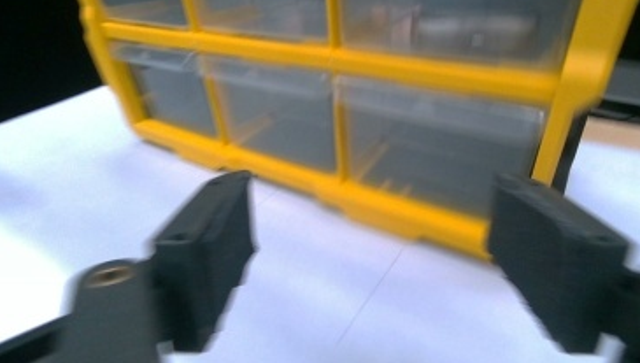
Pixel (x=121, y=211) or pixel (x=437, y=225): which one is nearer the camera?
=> pixel (x=437, y=225)
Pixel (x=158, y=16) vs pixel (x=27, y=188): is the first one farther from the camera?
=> nope
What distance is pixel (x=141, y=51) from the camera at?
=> 32.9 centimeters
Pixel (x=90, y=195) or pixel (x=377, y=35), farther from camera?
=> pixel (x=90, y=195)
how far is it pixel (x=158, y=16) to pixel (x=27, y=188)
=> 20.1 centimeters
